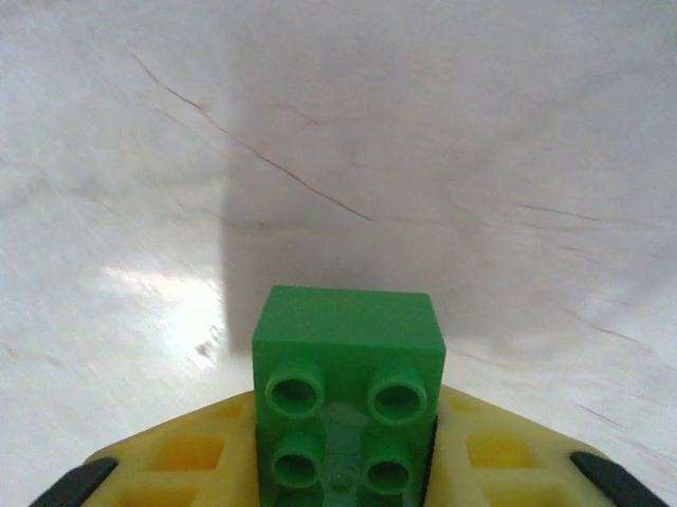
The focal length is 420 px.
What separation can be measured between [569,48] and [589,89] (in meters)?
0.010

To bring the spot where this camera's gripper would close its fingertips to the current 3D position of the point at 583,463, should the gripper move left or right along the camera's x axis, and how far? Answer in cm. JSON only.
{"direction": "right", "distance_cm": 3.5}

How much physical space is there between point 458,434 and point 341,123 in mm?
65

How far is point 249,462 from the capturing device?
0.204ft

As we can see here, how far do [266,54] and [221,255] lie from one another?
0.045 metres

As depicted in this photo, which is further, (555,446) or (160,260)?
(160,260)

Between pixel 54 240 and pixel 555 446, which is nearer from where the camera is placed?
pixel 555 446

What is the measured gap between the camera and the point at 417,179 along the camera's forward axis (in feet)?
0.311

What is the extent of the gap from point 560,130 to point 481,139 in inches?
0.70

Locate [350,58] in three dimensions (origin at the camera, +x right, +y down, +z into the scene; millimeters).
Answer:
(4, -41, 86)

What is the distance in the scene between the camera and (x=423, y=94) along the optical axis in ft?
0.291

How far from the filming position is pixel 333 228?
9.8 centimetres

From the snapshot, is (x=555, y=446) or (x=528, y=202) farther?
(x=528, y=202)

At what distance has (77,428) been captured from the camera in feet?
0.374

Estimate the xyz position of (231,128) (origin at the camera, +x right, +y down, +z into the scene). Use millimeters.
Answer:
(-22, -27, 89)

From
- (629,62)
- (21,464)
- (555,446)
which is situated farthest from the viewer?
(21,464)

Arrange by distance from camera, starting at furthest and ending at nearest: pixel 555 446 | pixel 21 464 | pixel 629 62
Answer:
pixel 21 464 → pixel 629 62 → pixel 555 446

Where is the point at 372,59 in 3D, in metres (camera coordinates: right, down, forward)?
(0.008, -0.041, 0.086)

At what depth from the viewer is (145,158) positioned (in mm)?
90

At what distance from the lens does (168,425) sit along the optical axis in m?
0.073

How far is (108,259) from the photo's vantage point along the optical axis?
0.321 feet

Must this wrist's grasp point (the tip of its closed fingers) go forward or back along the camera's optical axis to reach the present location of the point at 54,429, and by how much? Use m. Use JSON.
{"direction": "forward", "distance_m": 0.021}

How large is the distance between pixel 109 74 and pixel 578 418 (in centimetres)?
15.1

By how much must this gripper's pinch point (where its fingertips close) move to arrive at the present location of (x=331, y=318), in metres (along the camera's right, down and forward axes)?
(-0.002, -0.023, -0.013)

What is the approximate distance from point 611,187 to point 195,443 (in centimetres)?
10.5

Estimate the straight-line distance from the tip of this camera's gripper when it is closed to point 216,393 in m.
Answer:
0.039

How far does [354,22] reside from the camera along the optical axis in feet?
0.273
